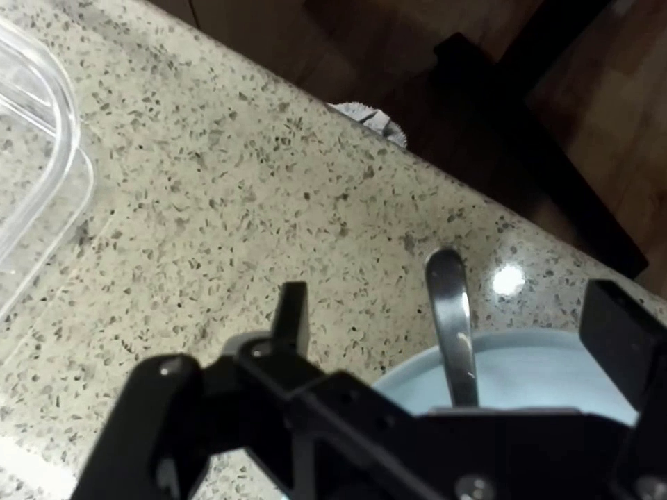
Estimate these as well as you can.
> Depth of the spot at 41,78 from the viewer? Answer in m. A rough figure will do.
0.20
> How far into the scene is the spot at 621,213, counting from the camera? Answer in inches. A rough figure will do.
46
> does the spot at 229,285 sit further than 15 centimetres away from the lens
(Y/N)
Y
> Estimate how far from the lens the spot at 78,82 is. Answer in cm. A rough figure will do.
26
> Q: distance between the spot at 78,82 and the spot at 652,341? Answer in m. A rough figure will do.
0.27
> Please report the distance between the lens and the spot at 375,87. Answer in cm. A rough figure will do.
119
